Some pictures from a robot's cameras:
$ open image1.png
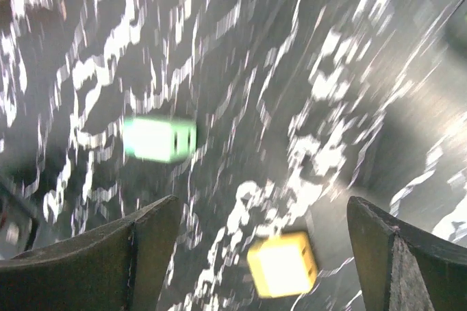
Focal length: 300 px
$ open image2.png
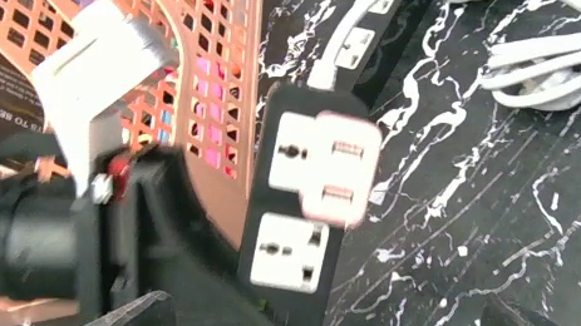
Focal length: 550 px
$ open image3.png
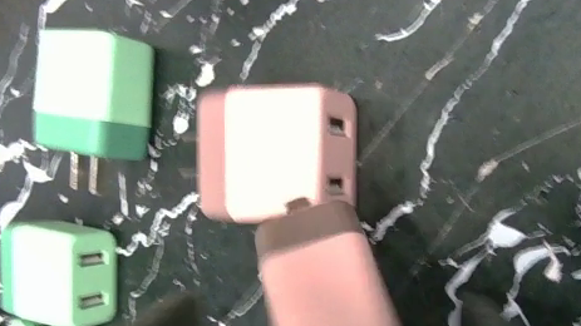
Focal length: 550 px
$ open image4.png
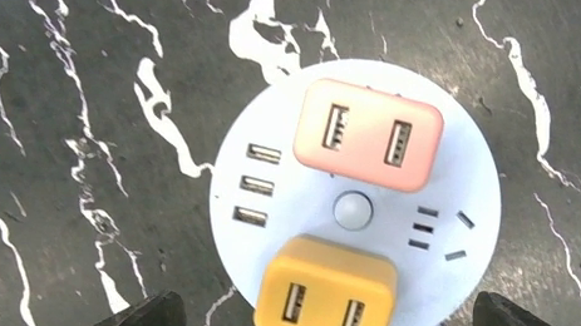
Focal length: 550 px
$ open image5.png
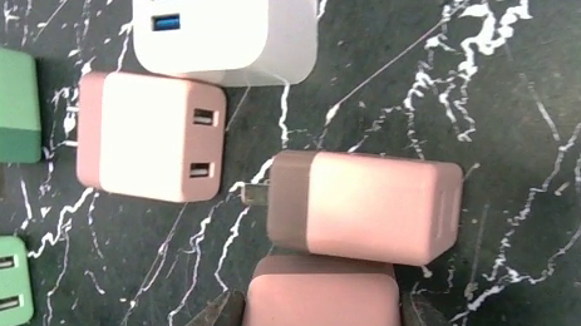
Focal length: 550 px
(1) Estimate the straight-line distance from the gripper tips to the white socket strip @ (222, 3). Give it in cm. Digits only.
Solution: 9.1
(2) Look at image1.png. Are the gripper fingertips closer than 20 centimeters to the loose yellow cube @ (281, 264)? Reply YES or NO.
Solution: YES.
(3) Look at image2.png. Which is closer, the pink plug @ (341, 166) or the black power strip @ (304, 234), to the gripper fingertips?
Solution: pink plug
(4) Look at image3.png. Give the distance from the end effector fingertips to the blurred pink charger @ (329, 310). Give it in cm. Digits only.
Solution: 1.8
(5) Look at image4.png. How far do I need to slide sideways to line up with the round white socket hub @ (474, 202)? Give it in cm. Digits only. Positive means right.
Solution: 5.3
